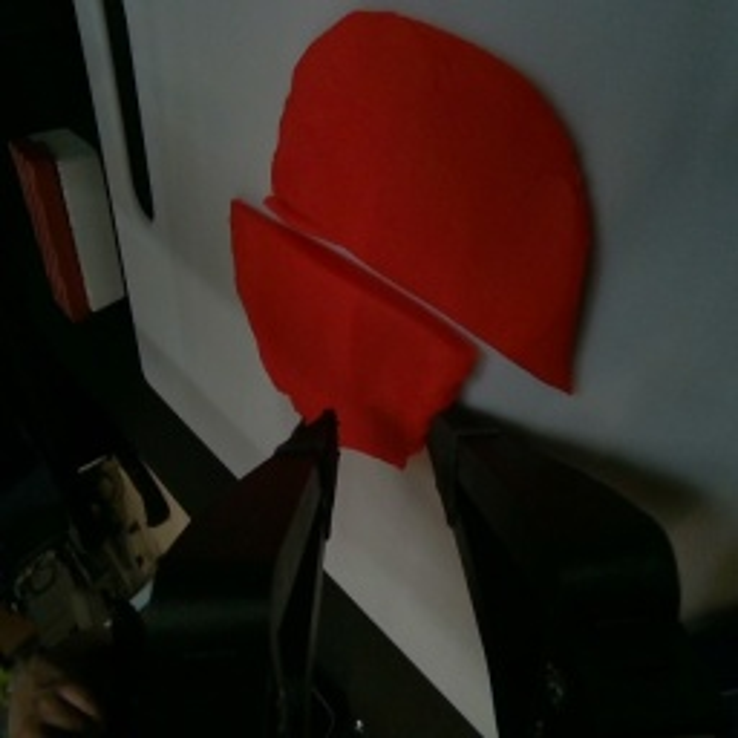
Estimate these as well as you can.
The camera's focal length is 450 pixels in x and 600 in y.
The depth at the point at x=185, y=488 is 34.9 cm.
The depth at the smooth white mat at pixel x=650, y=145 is 8.8 cm.
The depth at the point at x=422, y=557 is 18.0 cm.
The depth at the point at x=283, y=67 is 14.2 cm.
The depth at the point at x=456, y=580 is 17.1 cm.
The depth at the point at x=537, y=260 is 10.5 cm.
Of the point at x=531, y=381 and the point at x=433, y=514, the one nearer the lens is the point at x=531, y=381.
